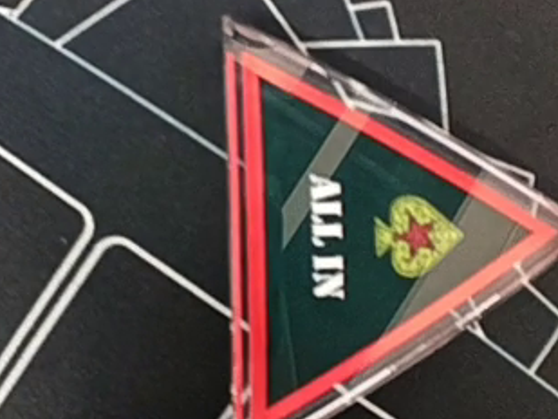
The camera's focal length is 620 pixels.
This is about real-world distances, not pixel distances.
Straight-line distance, the point at [96, 152] to the point at [257, 391]: 4.7 centimeters.
The point at [284, 235] and the point at [188, 121] sit about 2.4 centimeters from each other.
From the look of it, the point at [96, 152] is 9.9 centimeters from the camera.
Along the camera's viewing axis, the point at [372, 212] is 9.8 centimeters out.
The range from the camera to the point at [405, 212] is 9.8 centimeters.
The distance of the point at [405, 212] from the point at [540, 246] is about 2.5 centimeters.
The z-distance from the camera to the point at [540, 246] is 9.9 centimeters.
